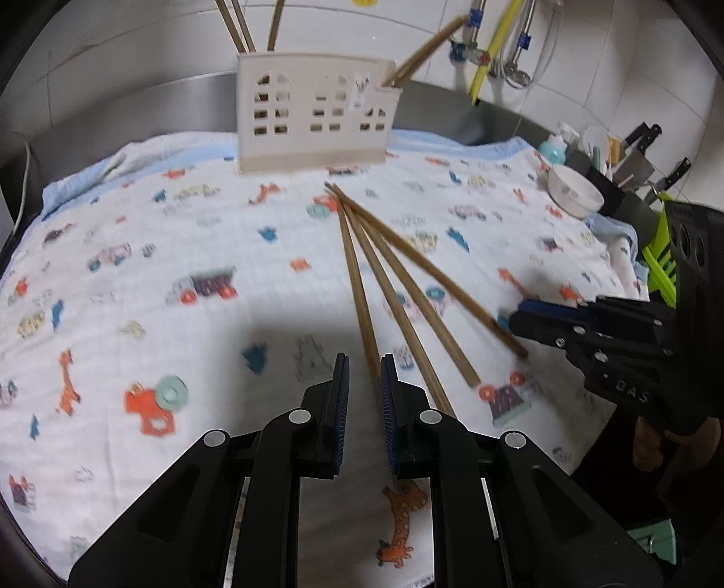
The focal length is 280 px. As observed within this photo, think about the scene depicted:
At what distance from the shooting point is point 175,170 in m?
0.263

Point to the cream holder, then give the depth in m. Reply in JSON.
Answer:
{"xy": [317, 118], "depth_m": 0.256}

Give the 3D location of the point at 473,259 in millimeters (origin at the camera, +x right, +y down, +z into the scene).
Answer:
(99, -30, 241)

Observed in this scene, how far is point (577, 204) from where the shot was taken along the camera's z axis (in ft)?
1.224

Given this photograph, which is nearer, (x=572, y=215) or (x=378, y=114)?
(x=378, y=114)

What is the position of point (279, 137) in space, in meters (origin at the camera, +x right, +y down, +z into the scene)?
(-0.091, -0.167, 0.258)

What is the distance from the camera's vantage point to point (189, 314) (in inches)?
6.06

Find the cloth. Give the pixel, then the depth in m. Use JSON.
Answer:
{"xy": [136, 253], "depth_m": 0.174}

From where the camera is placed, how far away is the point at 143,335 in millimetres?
135

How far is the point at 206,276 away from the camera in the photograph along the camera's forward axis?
17.5 cm

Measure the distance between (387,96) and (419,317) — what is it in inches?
10.19

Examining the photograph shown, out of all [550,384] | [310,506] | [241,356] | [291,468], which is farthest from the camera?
[550,384]

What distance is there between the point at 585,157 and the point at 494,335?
1.828 feet

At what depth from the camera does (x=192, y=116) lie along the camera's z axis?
272 mm

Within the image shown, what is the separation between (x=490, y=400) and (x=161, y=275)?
0.244m

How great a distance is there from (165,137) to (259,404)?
1.207ft

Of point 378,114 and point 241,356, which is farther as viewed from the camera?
point 378,114

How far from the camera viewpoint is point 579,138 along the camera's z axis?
0.404 metres

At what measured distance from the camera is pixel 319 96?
9.23 inches
